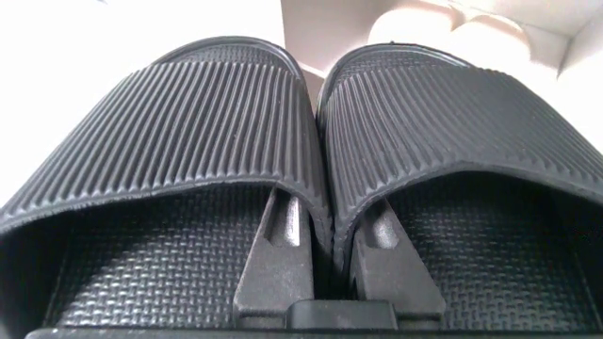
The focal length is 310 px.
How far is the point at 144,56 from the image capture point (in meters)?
0.92

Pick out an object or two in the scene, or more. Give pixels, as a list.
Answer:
- black slippers (301, 140)
